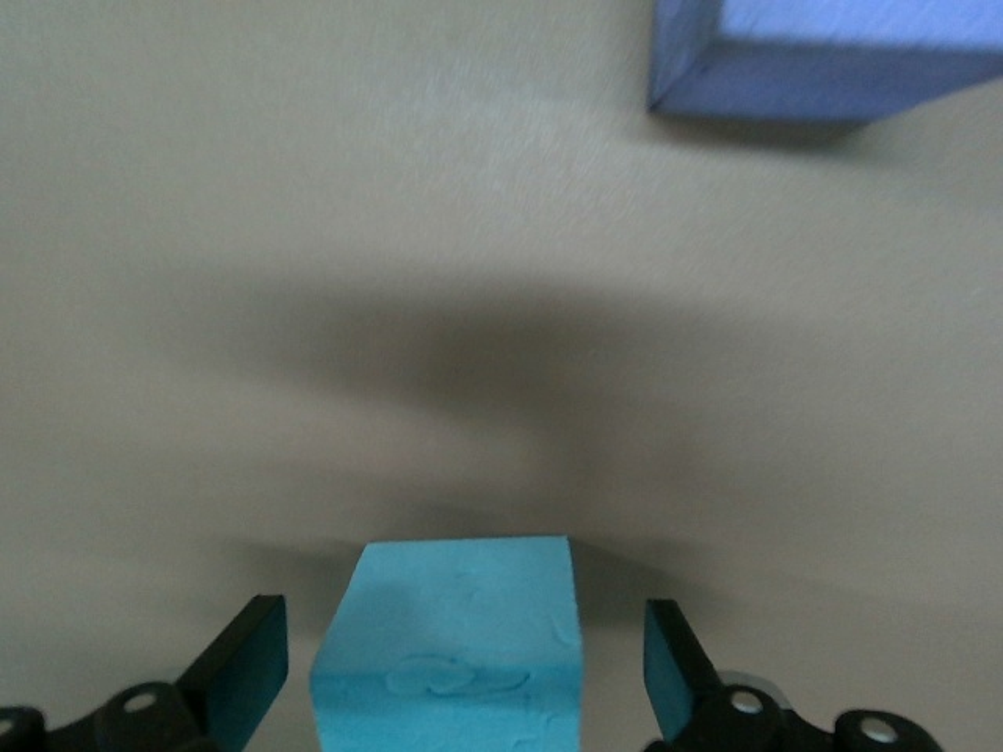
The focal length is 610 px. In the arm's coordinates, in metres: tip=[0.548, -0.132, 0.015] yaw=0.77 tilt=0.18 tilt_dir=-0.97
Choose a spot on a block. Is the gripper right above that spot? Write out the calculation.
Block: at (450, 654)
Going straight down, the gripper lands at: (468, 612)
Gap right in the picture ≈ 0.000 m
Gap up in the picture ≈ 0.010 m (measured parallel to the ground, though from here the point appears below the landing spot)
Picture right, in the arm's axes = (cos(yaw), sin(yaw)) = (cos(0.77), sin(0.77)) = (0.718, 0.696)
Picture up, in the arm's axes = (-sin(yaw), cos(yaw)) = (-0.696, 0.718)
Move = gap right · picture right + gap up · picture up = 0.000 · (0.718, 0.696) + 0.010 · (-0.696, 0.718) = (-0.007, 0.007) m
Goal = tip + move = (0.548, -0.132) + (-0.007, 0.007) = (0.541, -0.125) m
Length of the move = √((-0.007)² + 0.007²) = 0.010 m
Lined up (within 0.02 m)? 0.010 < 0.02, so yes
